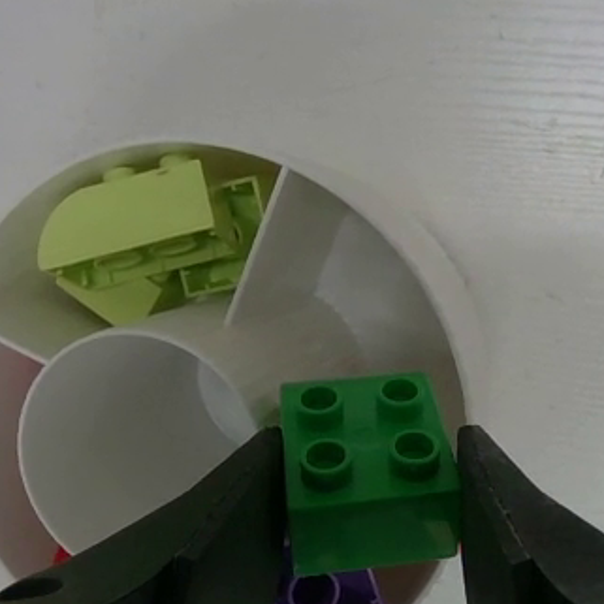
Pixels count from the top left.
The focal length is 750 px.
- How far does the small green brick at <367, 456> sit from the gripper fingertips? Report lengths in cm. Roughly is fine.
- 1 centimeter.
